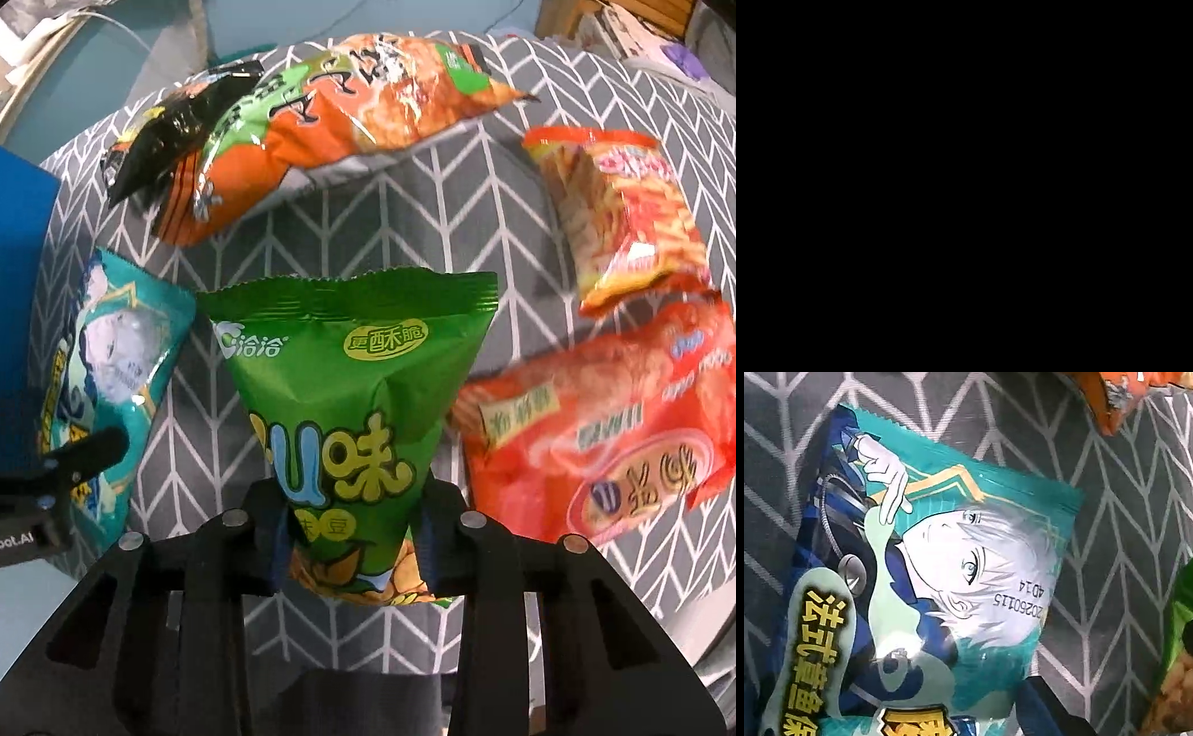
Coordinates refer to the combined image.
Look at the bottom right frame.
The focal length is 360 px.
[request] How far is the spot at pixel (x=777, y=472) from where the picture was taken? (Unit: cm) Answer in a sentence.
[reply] The distance from the camera to the spot at pixel (x=777, y=472) is 11.4 centimetres.
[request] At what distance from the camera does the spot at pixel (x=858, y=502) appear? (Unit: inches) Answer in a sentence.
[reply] The z-distance from the camera to the spot at pixel (x=858, y=502) is 4.2 inches.
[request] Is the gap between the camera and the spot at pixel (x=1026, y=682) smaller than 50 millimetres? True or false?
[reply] false
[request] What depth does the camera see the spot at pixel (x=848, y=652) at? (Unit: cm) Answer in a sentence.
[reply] Seen from the camera, the spot at pixel (x=848, y=652) lies at a depth of 9.9 centimetres.
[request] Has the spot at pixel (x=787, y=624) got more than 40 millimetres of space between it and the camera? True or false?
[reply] true
